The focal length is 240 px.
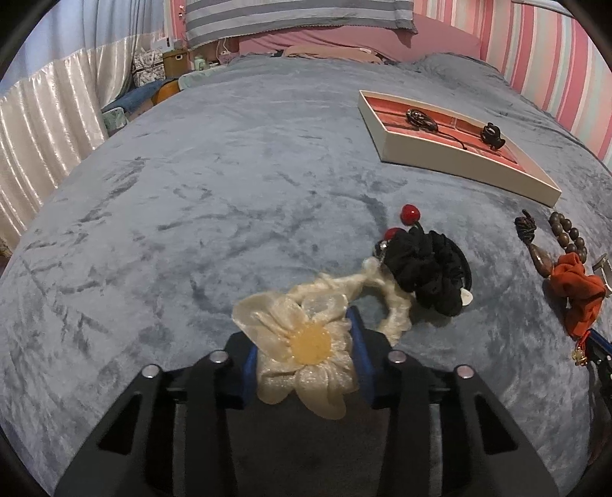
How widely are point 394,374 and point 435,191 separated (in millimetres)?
192

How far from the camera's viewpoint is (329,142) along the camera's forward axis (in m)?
0.26

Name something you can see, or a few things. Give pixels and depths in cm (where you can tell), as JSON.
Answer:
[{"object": "cream flower hair tie", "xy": [306, 348]}, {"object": "jewelry tray", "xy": [451, 157], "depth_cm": 20.8}]

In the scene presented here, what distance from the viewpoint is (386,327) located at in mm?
113

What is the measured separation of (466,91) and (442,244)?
1212mm

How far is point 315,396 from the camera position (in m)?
0.08

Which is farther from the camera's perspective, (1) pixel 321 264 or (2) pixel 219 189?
(2) pixel 219 189

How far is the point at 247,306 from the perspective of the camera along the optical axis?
0.337ft

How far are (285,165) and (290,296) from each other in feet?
0.49

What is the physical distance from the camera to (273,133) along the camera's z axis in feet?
0.90

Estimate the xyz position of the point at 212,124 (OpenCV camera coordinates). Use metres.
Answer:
(-0.148, -0.199, 0.310)

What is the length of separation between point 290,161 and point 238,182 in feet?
0.19

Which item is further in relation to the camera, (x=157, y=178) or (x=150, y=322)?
(x=157, y=178)

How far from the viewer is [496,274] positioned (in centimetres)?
13.9

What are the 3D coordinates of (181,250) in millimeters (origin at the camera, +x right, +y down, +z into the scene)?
(-88, 0, 150)

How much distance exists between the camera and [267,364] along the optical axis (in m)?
0.09

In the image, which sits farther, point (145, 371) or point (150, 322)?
point (150, 322)

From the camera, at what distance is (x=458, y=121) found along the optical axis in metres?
0.36
